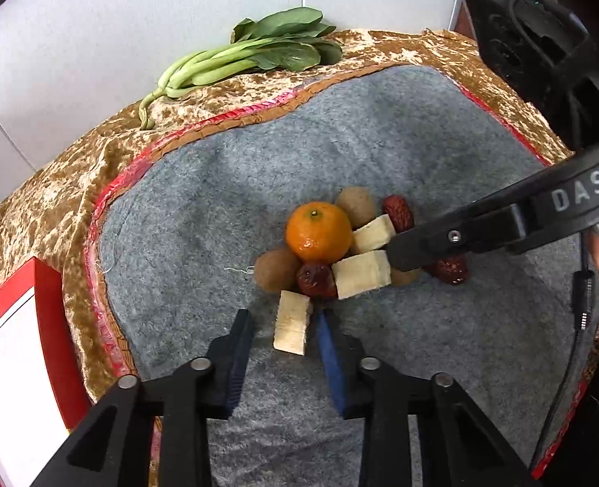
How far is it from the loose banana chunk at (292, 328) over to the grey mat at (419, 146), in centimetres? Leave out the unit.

16.3

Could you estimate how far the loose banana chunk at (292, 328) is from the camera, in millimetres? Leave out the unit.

105

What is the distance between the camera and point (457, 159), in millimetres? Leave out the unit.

173

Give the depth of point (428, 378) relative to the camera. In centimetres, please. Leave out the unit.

10.2

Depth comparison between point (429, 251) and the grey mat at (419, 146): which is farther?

grey mat at (419, 146)

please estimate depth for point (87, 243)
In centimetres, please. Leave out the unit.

12.1

